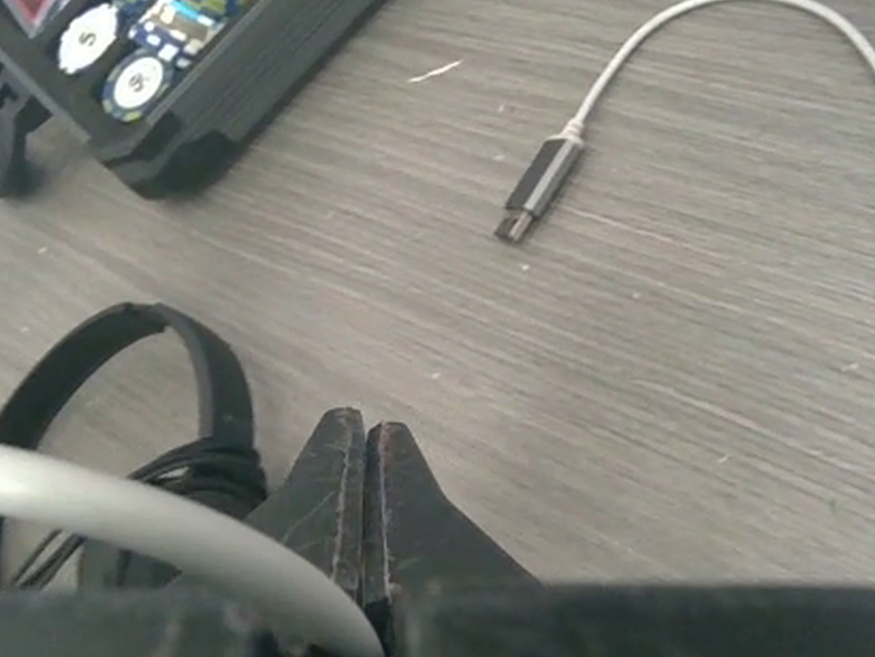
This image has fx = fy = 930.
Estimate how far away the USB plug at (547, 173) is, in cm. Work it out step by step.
True span: about 4.9 cm
Edges: (505, 240), (573, 134)
Apparent span = sqrt((573 - 505)^2 + (240 - 134)^2) = 126 px
Distance = focal length * true span / apparent span = 930 * 4.9 / 126 = 36.2 cm
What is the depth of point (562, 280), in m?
0.34
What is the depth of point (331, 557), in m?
0.09
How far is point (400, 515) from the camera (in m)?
0.10
